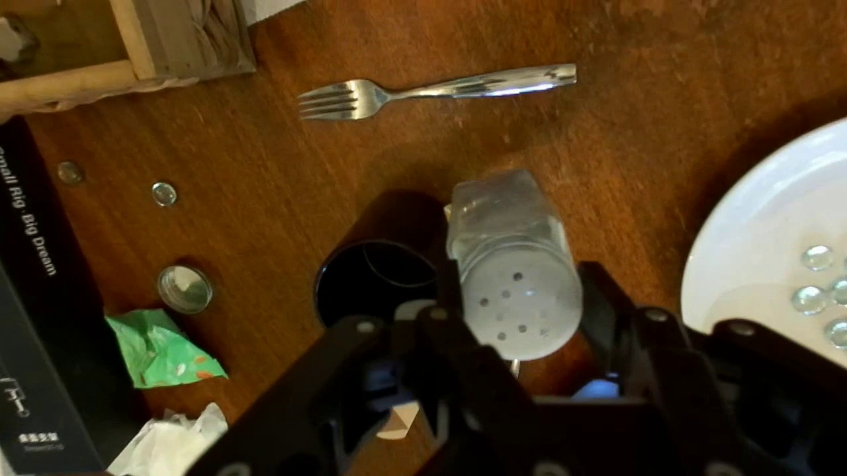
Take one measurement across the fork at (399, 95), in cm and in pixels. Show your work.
Real size ~ 17.9 cm
Edge pixels: (299, 103), (575, 83)
Size in pixels = sqrt((575 - 299)**2 + (103 - 83)**2) = 277 px
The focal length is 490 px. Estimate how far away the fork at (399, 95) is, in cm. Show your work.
Depth = focal length * real size / size in pixels = 490 * 17.9 / 277 = 31.7 cm
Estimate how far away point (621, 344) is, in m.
0.132
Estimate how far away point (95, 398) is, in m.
0.402
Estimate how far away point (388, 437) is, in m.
0.402
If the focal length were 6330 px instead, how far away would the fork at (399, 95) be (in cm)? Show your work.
Depth = focal length * real size / size in pixels = 6330 * 17.9 / 277 = 409.1 cm
